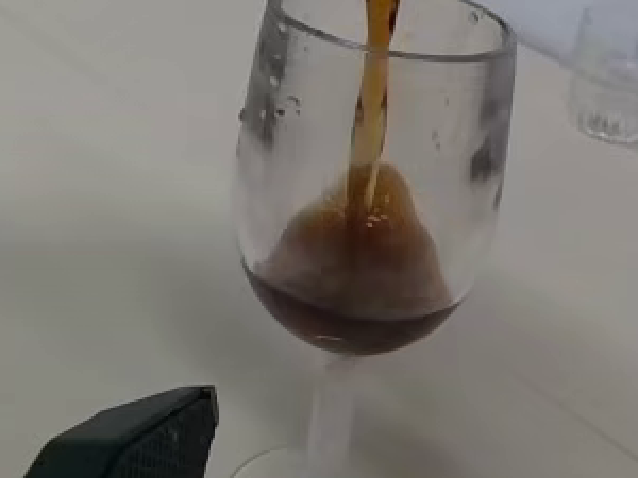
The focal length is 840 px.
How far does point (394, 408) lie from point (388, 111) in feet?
0.60

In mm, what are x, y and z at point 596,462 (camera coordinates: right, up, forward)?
(118, -95, 340)

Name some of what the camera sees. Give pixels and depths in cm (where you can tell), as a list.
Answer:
- drink [366,96]: 19.6 cm
- short tumbler [628,75]: 64.0 cm
- wine glass [362,279]

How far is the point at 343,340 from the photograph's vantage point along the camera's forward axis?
22.8 cm

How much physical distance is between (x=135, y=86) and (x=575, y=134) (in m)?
0.33

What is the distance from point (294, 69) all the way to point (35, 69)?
1.465 ft

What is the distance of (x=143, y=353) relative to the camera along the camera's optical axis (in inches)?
13.96

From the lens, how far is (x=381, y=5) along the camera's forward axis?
0.707ft

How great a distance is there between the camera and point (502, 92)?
0.21 meters

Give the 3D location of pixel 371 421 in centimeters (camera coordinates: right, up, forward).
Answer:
(2.1, -7.5, 34.1)

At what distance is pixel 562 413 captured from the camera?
0.36 metres

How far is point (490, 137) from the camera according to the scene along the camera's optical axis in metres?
0.21

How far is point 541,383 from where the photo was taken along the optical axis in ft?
1.25

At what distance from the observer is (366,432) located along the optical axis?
0.33 meters
